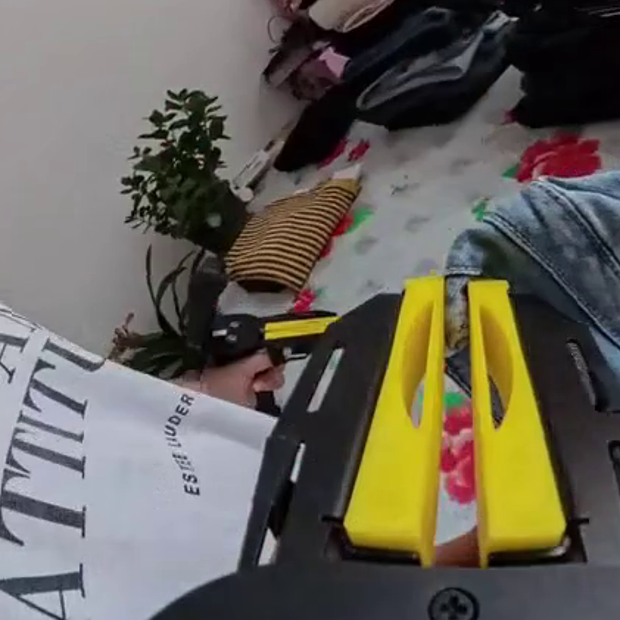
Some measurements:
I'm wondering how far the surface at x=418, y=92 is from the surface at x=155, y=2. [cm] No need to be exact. Approximately 104cm
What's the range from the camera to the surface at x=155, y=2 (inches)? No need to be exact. Approximately 45in
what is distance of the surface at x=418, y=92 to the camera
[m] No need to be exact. Approximately 0.69m
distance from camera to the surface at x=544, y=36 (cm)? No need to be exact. Approximately 41cm
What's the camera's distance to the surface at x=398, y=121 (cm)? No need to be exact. Approximately 83cm
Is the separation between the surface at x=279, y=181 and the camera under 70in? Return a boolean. True
